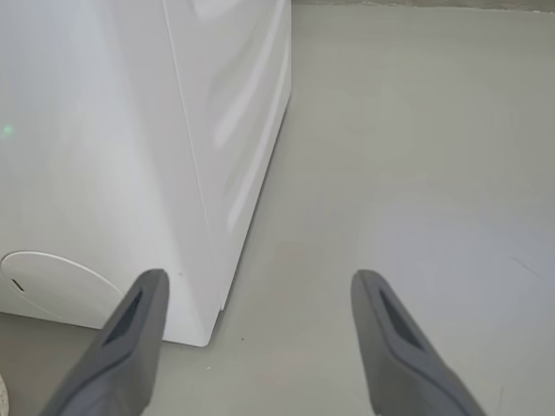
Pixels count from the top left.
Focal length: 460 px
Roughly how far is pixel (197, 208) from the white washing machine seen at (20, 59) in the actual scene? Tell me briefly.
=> The distance is about 14 centimeters.
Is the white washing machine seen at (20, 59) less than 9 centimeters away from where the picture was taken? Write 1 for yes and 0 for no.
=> 0
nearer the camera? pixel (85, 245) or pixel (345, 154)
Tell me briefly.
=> Pixel (85, 245) is closer.
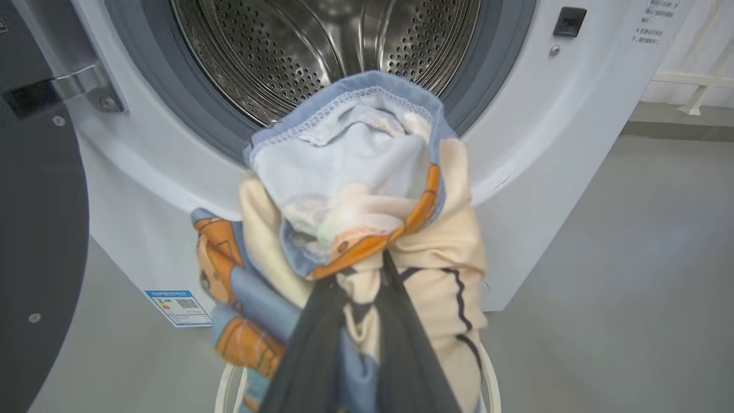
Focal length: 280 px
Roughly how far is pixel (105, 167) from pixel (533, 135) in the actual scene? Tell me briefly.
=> The distance is about 41 centimeters.
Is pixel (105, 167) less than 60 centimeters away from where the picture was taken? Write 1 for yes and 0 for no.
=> 1
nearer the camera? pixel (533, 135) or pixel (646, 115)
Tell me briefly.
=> Pixel (533, 135) is closer.
